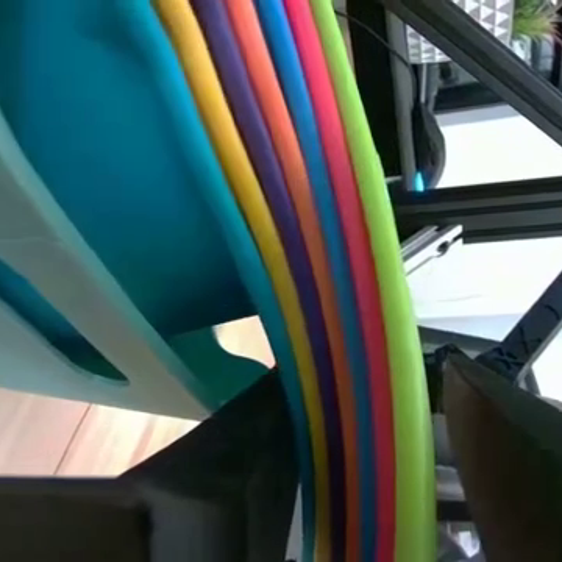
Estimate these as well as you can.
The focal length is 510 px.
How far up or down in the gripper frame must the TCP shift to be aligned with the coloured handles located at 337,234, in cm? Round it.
4 up
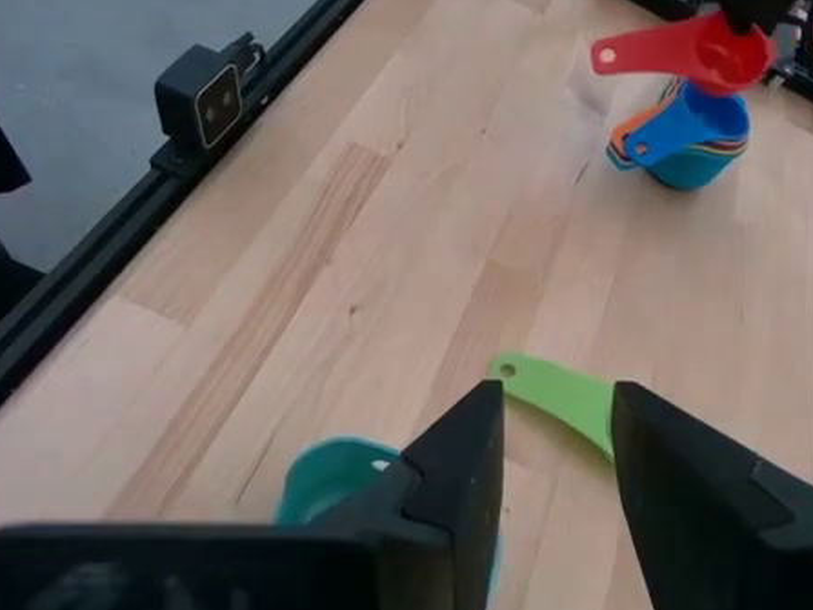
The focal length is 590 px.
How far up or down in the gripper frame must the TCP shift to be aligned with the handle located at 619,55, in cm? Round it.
8 up
